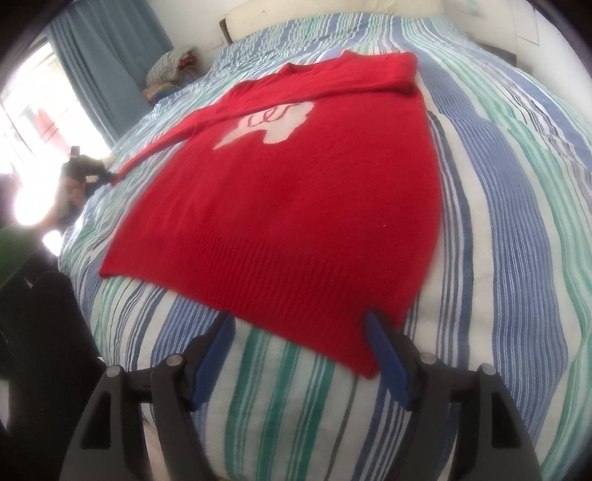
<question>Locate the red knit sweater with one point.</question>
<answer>296,207</answer>
